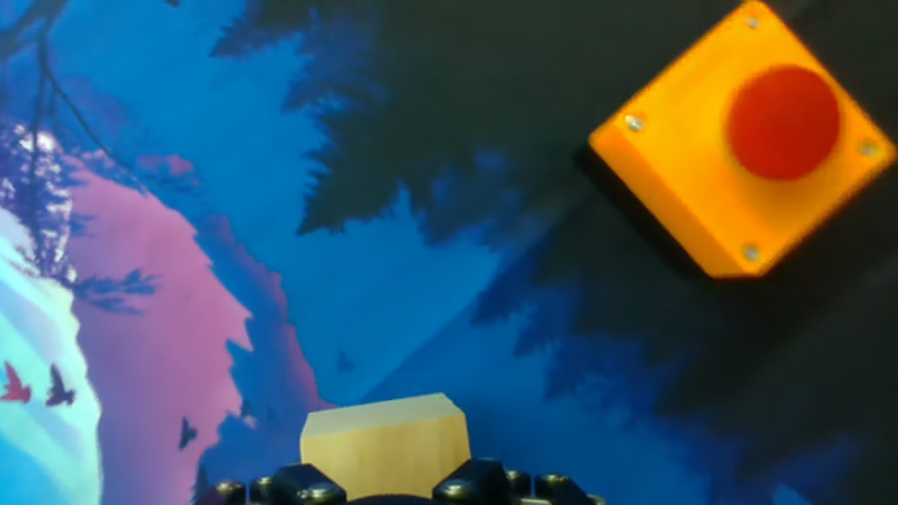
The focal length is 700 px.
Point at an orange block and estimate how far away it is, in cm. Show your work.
Position in the image: (743, 146)
Edge pixels: (671, 65), (814, 227)
Size in pixels = √((814 - 671)² + (227 - 65)²) = 216 px
Physical size ≈ 7.9 cm
Depth = focal length · physical size / size in pixels = 700 · 7.9 / 216 = 25.6 cm
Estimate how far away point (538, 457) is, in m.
0.319
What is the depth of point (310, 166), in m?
0.318
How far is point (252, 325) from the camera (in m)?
0.316
